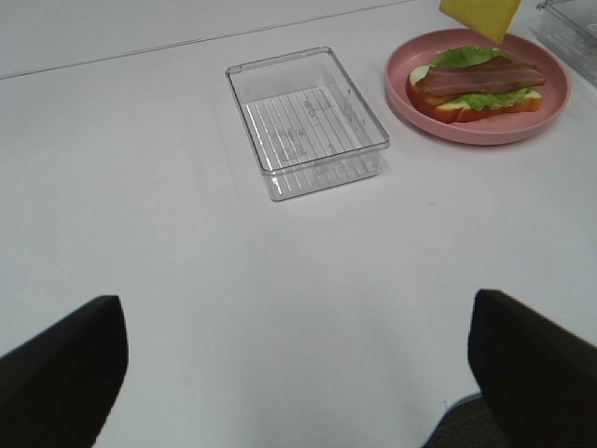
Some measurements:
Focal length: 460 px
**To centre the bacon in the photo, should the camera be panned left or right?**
Right.

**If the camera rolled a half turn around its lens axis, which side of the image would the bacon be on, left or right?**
Left.

